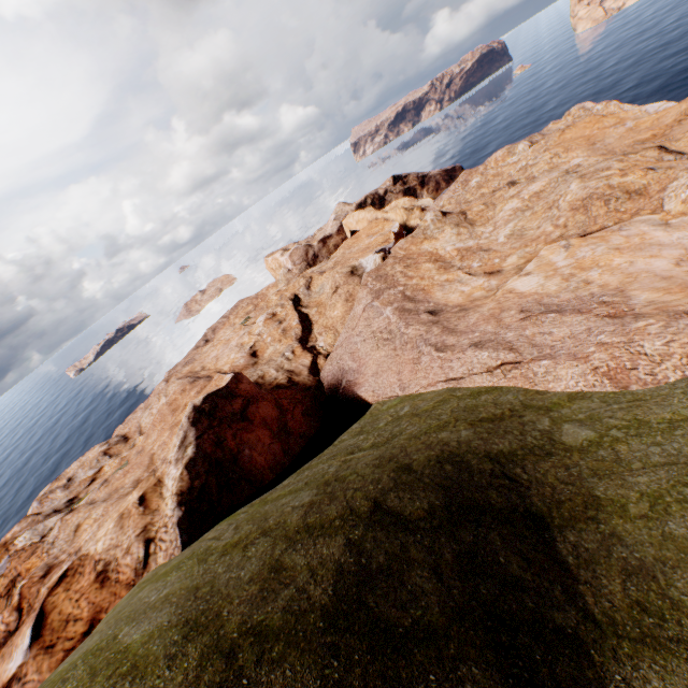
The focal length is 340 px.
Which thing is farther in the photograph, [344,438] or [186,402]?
[186,402]

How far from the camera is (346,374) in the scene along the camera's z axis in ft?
104

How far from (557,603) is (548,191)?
3546 cm

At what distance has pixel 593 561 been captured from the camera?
28.5 feet

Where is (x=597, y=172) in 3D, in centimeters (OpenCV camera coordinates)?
(2036, -1379, 2767)

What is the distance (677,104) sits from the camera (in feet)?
105

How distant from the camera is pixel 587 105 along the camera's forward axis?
54844 millimetres

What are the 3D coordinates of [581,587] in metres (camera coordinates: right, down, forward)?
(5.63, 5.78, 8.17)

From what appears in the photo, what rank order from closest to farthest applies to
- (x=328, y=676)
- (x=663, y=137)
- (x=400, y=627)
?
1. (x=328, y=676)
2. (x=400, y=627)
3. (x=663, y=137)

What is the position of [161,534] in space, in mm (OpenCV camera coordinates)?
(-7821, 8190, 14766)

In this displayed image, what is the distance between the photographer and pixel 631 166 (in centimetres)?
2598

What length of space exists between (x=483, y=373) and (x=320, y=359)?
20576 millimetres

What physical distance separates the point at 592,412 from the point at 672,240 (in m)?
13.5

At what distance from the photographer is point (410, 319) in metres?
28.0

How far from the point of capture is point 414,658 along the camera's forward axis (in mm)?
6684

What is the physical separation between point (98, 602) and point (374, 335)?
2418 centimetres

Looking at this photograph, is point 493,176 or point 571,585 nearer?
point 571,585

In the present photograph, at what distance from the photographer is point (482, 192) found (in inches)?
1805

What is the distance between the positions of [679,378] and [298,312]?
127 ft

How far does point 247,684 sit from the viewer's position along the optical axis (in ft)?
20.8

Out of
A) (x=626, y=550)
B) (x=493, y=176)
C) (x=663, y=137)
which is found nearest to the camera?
(x=626, y=550)

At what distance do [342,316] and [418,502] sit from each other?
3067cm

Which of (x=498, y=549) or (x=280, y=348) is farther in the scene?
(x=280, y=348)
